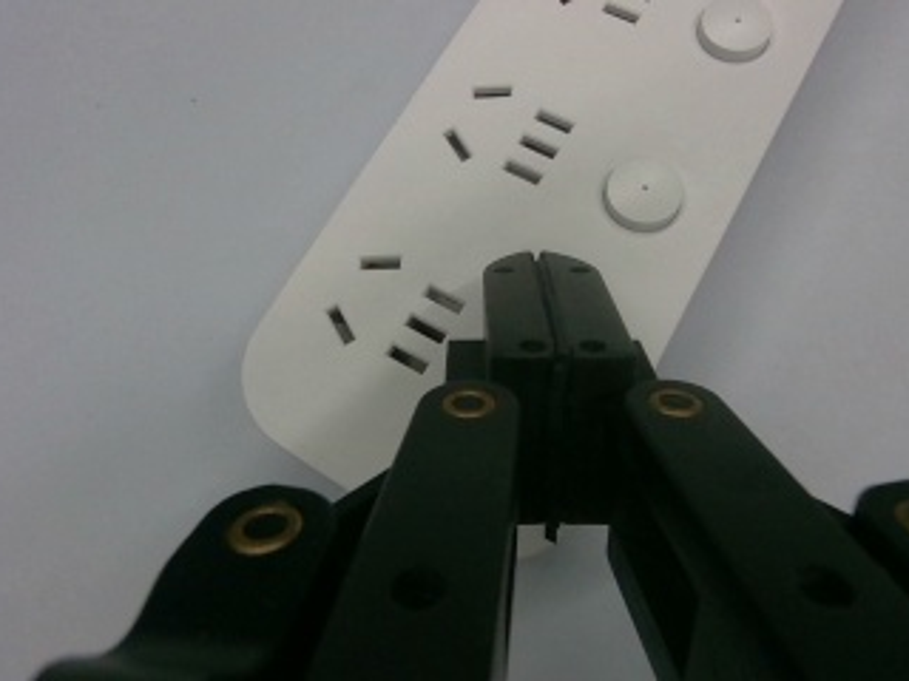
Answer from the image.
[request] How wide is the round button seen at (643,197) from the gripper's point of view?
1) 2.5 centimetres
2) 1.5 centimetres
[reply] 2
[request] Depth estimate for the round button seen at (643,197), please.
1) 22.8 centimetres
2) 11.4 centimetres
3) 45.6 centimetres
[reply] 2
